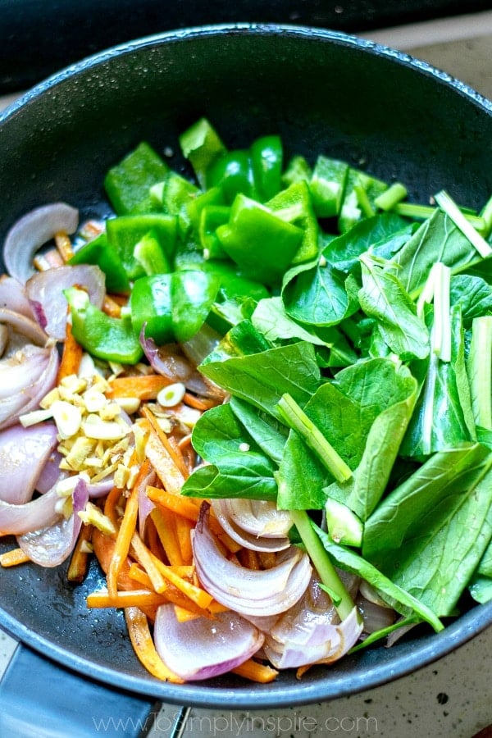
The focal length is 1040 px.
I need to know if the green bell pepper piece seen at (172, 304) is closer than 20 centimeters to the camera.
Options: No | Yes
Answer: No
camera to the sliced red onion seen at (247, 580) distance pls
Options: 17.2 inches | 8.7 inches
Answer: 17.2 inches
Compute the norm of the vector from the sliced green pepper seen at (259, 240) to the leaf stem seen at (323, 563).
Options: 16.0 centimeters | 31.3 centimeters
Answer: 16.0 centimeters
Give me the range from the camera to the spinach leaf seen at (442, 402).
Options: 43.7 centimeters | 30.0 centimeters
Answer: 43.7 centimeters
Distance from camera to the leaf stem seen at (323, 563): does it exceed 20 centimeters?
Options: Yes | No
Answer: Yes
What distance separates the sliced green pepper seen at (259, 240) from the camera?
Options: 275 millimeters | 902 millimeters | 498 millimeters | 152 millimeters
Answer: 498 millimeters
